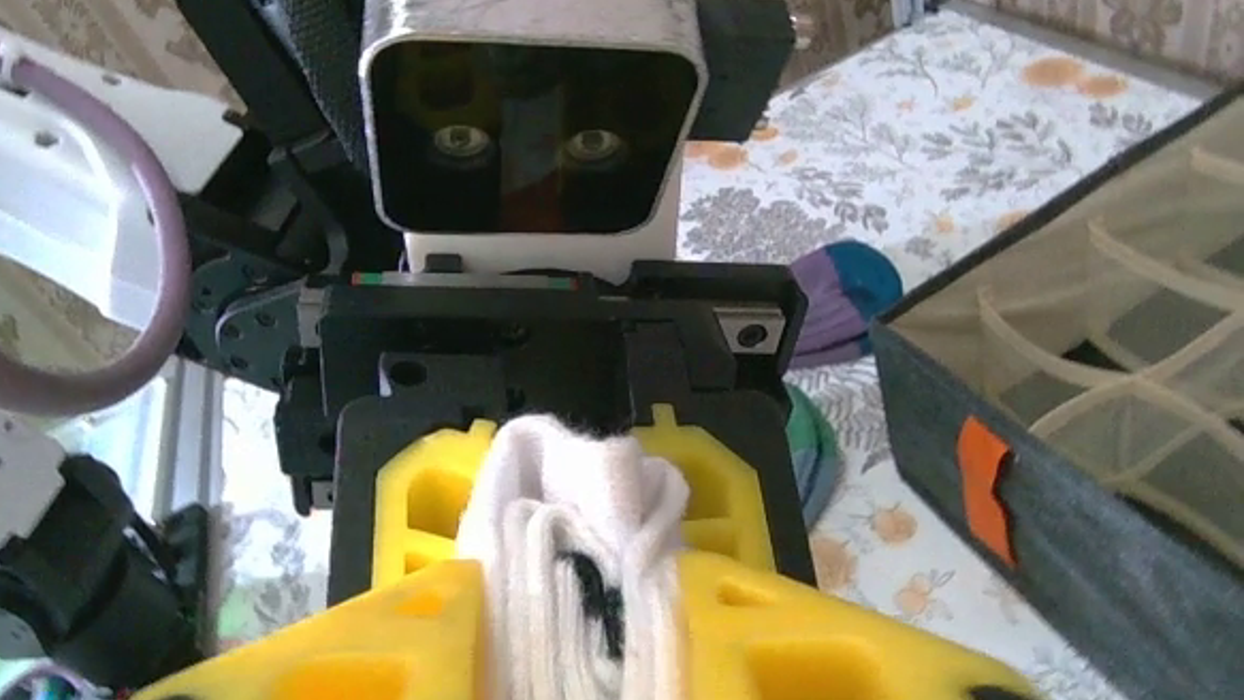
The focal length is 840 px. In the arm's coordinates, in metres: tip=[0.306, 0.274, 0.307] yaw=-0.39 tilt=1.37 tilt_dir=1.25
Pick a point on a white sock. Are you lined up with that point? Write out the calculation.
White sock: at (583, 622)
Going straight down, the gripper lands at: (578, 598)
Error right in the picture ≈ 0.003 m
Error up in the picture ≈ -0.007 m
Picture right, in the arm's axes = (cos(yaw), sin(yaw)) = (cos(-0.39), sin(-0.39)) = (0.925, -0.380)
Picture up, in the arm's axes = (-sin(yaw), cos(yaw)) = (0.380, 0.925)
Move = error right × picture right + error up × picture up = 0.003 × (0.925, -0.380) + (-0.007) × (0.380, 0.925) = (0.000, -0.008) m
New position = tip + move = (0.306, 0.274) + (0.000, -0.008) = (0.306, 0.266) m
Length of the move = √(0.000² + (-0.008)²) = 0.008 m
Lined up (within 0.02 m)? 0.008 < 0.02, so yes
